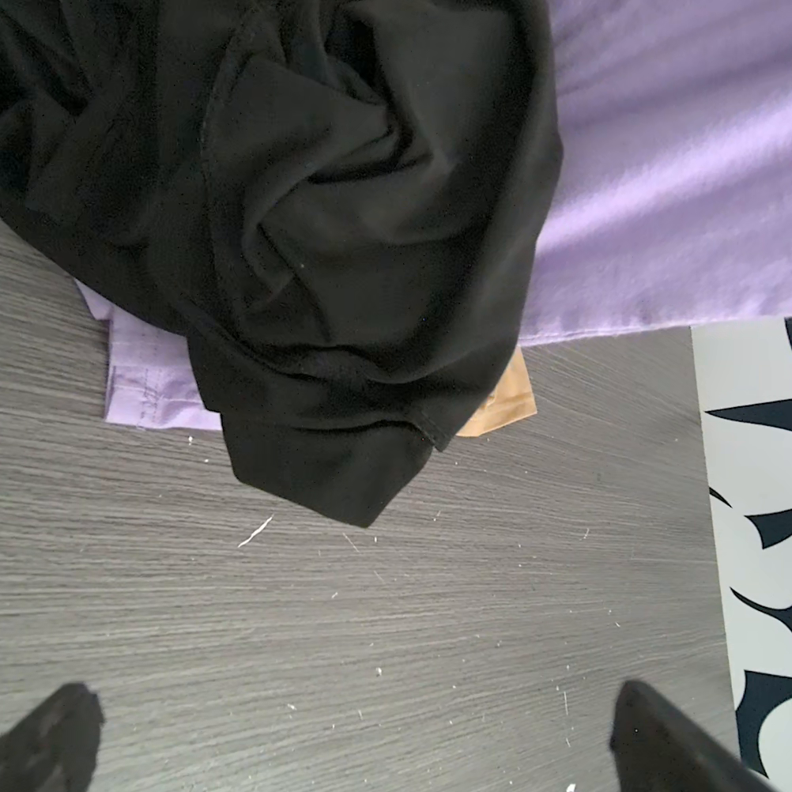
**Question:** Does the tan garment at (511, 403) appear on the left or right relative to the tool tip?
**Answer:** Right.

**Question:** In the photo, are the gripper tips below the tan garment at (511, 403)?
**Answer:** Yes.

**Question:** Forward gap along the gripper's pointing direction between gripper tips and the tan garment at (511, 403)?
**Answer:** Roughly 32.8 cm.

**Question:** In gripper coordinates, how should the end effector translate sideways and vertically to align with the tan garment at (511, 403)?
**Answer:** 14.0 cm right, then 9.8 cm down.

